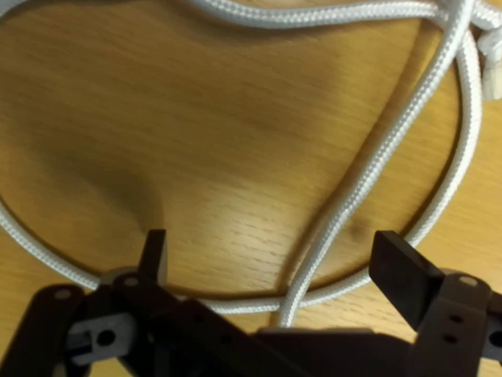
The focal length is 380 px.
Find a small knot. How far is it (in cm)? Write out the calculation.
Location: (495, 37)
Edge pixels: (484, 100), (499, 25)
Size in pixels = √((499 - 484)² + (100 - 25)²) = 76 px
Real size ≈ 2.7 cm
Depth = focal length × real size / size in pixels = 380 × 2.7 / 76 = 13.5 cm
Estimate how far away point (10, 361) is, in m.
0.083
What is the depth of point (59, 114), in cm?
15.2
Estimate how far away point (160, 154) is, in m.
0.159
